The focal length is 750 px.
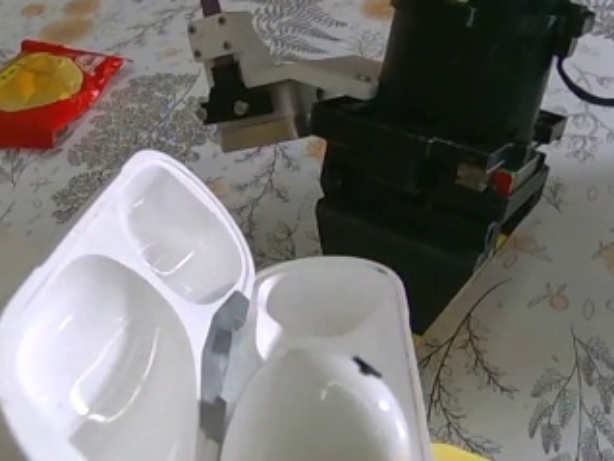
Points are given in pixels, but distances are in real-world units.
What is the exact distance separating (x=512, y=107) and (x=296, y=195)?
6.66 inches

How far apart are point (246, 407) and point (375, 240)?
18.9 centimetres

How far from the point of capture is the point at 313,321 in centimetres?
9.7

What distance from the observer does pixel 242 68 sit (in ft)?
0.91

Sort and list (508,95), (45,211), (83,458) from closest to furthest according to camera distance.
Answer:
1. (83,458)
2. (508,95)
3. (45,211)

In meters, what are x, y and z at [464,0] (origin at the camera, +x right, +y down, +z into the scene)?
(0.049, -0.071, 0.231)

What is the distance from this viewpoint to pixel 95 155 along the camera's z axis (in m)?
0.43

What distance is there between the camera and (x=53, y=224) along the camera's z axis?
0.39 meters

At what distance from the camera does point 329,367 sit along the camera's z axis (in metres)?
0.07

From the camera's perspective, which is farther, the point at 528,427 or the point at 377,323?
the point at 528,427

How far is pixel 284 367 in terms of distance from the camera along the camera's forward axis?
68 millimetres

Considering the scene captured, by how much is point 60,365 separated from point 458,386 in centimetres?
25.6

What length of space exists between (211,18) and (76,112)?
0.21 m

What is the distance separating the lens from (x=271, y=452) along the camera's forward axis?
2.48 inches

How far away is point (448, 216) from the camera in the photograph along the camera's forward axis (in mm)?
241

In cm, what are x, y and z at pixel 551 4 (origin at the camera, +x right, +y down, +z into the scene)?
(7.6, -7.0, 23.1)

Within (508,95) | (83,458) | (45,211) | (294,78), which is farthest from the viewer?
(45,211)

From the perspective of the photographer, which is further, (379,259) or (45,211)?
(45,211)

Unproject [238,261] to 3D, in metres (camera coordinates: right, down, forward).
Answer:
(-0.009, 0.004, 0.097)

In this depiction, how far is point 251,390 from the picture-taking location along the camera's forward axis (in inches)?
2.71

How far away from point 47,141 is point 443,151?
0.943ft

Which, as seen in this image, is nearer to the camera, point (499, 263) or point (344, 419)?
point (344, 419)
